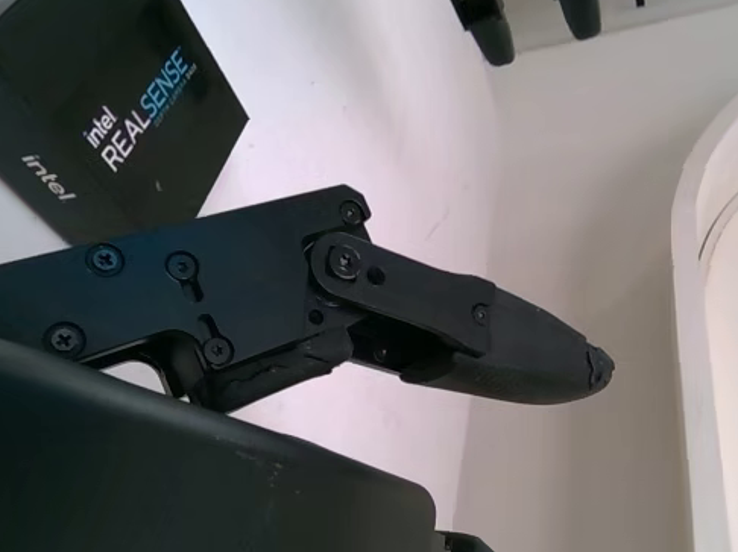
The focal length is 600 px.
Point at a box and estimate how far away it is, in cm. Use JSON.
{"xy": [81, 84], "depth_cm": 19.7}
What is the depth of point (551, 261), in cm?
106.6
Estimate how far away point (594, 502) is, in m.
0.876
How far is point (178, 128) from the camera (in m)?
0.238
